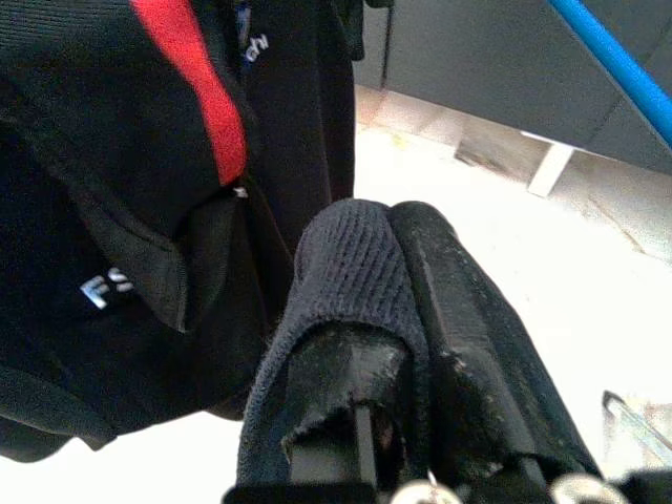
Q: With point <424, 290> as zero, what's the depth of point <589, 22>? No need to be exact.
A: About 13 cm further away.
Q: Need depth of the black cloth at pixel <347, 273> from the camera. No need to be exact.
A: I'd say 6 cm.
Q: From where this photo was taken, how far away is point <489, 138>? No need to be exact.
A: About 101 cm from the camera.
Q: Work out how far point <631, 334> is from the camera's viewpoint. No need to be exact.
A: That's 76 cm.
